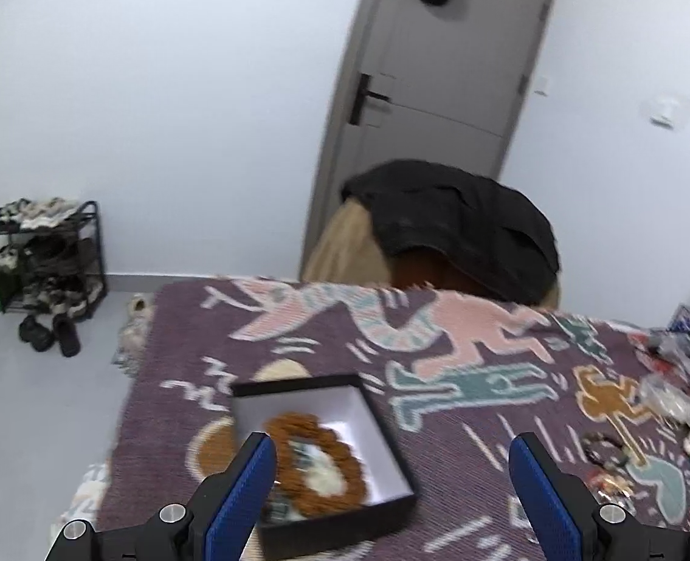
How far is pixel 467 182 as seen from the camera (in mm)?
751

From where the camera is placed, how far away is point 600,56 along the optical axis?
41.49 inches

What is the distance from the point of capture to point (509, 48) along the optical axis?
1.43 m

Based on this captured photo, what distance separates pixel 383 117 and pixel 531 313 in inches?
50.59

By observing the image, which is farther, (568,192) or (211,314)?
(568,192)

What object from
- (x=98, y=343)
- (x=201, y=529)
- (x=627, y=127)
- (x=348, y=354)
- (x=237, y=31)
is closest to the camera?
(x=201, y=529)

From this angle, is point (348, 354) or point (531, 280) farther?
point (531, 280)

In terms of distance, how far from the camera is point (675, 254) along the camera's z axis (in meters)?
0.78

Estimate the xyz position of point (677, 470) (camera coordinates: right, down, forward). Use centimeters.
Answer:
(42.1, 22.6, 28.7)

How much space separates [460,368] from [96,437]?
119.4 centimetres

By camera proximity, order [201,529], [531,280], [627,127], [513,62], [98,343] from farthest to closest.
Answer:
[513,62]
[98,343]
[627,127]
[531,280]
[201,529]

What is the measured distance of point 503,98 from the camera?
156.6 cm

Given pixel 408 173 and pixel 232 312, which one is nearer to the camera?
pixel 232 312

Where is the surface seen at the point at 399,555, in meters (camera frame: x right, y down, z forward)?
(0.033, 0.188, 0.205)

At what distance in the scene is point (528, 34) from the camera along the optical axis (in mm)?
1393

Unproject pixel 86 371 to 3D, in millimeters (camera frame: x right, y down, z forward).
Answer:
(-1044, 309, 1201)

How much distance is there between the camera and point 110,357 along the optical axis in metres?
1.30

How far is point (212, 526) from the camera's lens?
0.217 feet

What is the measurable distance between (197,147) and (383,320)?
1.38 metres

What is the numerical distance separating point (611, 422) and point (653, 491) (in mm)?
115

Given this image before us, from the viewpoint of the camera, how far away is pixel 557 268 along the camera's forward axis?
0.74 meters

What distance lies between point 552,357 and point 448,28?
155.4 cm

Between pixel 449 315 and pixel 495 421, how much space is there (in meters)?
0.18
